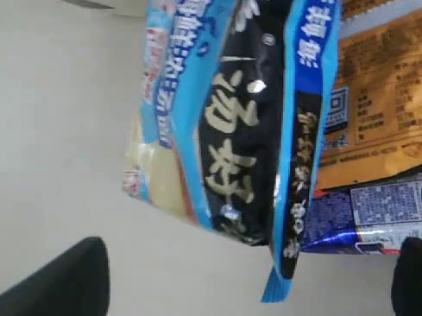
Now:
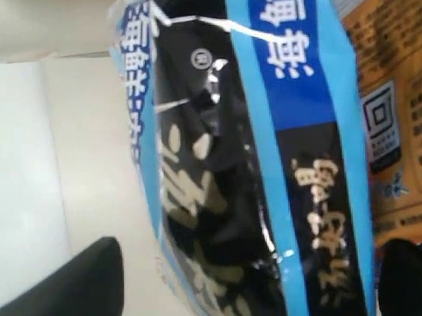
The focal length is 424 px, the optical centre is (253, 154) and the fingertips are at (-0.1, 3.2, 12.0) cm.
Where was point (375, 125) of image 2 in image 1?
[331, 108]
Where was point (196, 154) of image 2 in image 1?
[248, 90]
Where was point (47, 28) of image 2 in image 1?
out of view
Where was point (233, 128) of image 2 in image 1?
[275, 81]
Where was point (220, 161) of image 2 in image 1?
[263, 97]
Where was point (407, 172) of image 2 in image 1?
[350, 134]
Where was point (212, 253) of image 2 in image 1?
[238, 148]
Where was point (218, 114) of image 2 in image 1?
[269, 71]
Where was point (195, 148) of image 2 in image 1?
[249, 86]
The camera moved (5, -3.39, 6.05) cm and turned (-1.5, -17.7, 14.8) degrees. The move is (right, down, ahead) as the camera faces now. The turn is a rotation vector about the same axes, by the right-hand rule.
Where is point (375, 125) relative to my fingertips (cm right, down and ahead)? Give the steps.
Same point in image 1: (331, 108)
Lens distortion: small
Without the rotation = (331, 108) rotated by (1.5, 17.7, -14.8) degrees = (460, 52)
Shift in x = 460 - 375 = 85 px
Pixels from centre = 460 - 253 = 207 px
Depth = (focal length * move right - pixels from centre * move ahead) / shift = (424 * 5 - 207 * 6.05) / 85 = (2120 - 1252.35) / 85 = 867.65 / 85 = 10.2 cm
Right of the camera = (x - centre x) * depth / focal length = (375 - 253) * 10.2 / 424 = 2.9 cm
Down from the camera = (y - centre y) * depth / focal length = (125 - 154) * 10.2 / 424 = -0.7 cm
From the fingertips = (right, down, depth) - fingertips = (2.9, -0.7, 10.2) - (-0.1, 3.2, 12.0) = (3.0, -3.9, -1.8) cm
Between the fingers? no
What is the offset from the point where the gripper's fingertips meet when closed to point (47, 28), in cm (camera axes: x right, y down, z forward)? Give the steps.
Same point in image 1: out of view, so can't triangulate
Depth by eye ~ 26.9 cm
Right of the camera ~ -12.9 cm
Down from the camera ~ -7.8 cm
From the fingertips = (right, down, depth) - fingertips = (-12.9, -7.8, 26.9) - (-0.1, 3.2, 12.0) = (-12.8, -11.0, 14.9) cm
Between the fingers? no
